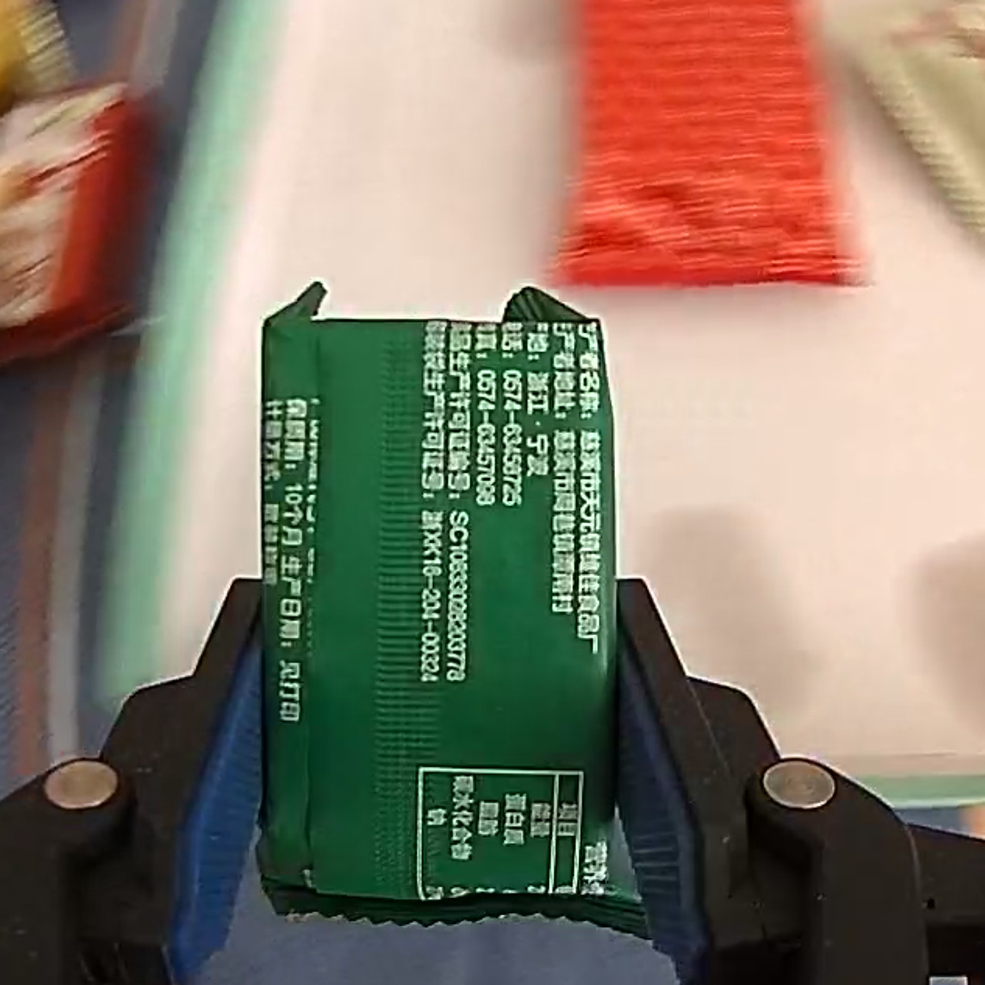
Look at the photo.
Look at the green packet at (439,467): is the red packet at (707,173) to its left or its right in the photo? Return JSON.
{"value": "right"}
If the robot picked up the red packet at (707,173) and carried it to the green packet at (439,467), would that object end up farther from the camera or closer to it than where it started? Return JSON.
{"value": "closer"}
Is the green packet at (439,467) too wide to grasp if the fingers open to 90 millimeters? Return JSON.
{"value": false}
